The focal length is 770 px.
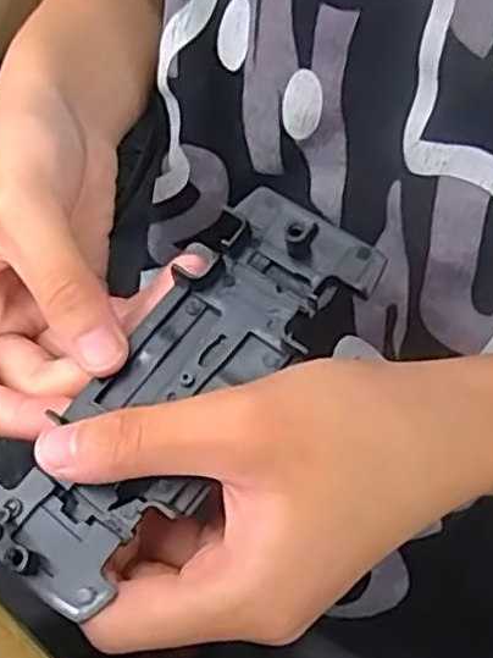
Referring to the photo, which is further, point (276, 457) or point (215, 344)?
point (215, 344)

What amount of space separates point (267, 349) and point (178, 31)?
131 millimetres

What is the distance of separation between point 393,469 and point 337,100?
4.97 inches

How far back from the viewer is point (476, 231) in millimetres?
239

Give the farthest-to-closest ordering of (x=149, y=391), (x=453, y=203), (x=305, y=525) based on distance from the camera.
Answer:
(x=453, y=203) → (x=149, y=391) → (x=305, y=525)

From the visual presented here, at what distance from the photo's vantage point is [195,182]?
12.22 inches

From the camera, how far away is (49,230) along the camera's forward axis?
8.41 inches

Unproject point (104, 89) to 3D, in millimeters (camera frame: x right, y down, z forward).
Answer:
(-52, -86, 284)

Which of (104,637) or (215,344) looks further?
(215,344)

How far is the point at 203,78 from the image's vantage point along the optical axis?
29.0 cm

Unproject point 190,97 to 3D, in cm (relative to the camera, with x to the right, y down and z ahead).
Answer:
(-2.1, -8.5, 29.5)

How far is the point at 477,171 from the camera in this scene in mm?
229

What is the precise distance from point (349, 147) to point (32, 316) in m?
0.119

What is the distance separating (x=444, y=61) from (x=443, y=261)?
6.0 centimetres

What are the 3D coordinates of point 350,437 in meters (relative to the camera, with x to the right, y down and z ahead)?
(0.024, 0.026, 0.180)

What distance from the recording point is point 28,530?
0.639 ft

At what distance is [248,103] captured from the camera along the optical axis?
28.0 cm

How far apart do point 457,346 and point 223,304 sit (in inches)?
3.45

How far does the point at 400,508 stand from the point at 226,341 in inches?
2.52

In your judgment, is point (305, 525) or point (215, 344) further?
point (215, 344)

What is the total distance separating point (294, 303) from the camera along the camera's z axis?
0.215 metres

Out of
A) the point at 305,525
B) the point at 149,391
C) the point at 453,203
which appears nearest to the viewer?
the point at 305,525

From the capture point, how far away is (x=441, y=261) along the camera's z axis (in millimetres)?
250
